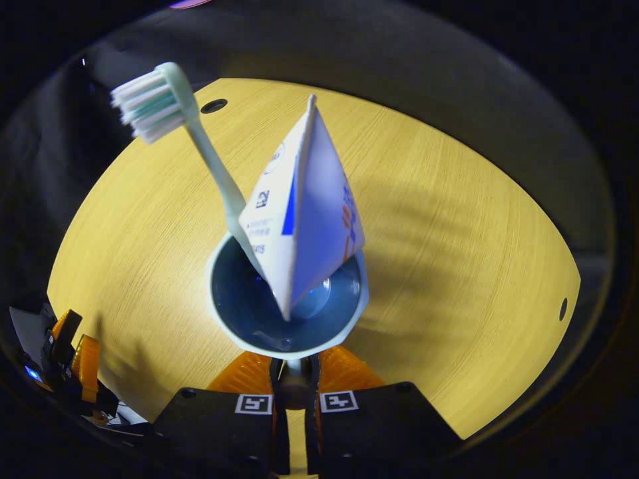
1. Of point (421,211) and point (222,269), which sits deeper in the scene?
point (421,211)
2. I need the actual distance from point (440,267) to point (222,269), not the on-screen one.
22.5cm
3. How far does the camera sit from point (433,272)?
21.5cm
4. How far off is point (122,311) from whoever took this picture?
19.1cm
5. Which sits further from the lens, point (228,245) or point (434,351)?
point (434,351)
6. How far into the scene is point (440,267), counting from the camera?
21.6cm
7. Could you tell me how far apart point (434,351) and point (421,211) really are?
18.8cm
